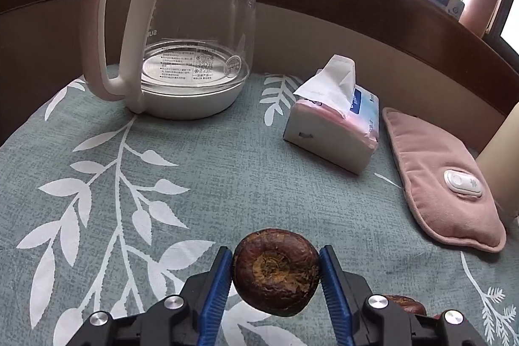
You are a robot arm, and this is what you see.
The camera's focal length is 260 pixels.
I want a half-size crop that includes the tissue pack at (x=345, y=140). Which half do I discard, right or left?
1. right 2. left
2. left
To centre the tissue pack in a zoomed-in view, which direction should the image itself be dragged, right or left?
1. left 2. right
1. left
With focus locked on the tissue pack, does the dark brown round fruit at (x=274, y=274) sit behind the focus or in front of the focus?
1. in front of the focus 2. behind the focus
1. in front of the focus
If the tissue pack were put where the dark brown round fruit at (x=274, y=274) is and the dark brown round fruit at (x=274, y=274) where the tissue pack is, would the dark brown round fruit at (x=274, y=274) be moving away from the camera?
1. no 2. yes
2. yes
